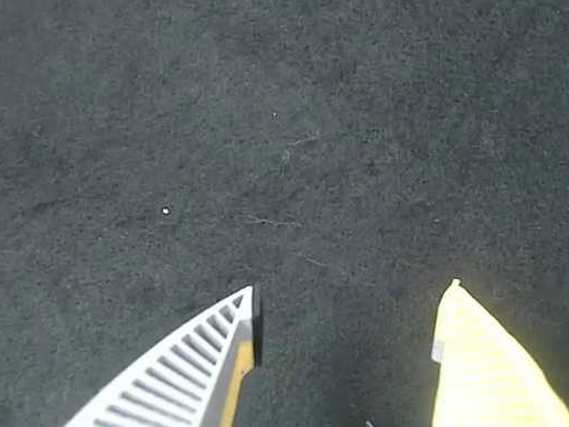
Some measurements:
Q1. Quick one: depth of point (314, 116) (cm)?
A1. Point (314, 116) sits about 20.5 cm away.

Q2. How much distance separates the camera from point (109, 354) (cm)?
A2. Estimated at 17.1 cm.

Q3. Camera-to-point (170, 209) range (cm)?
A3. That's 19.0 cm.

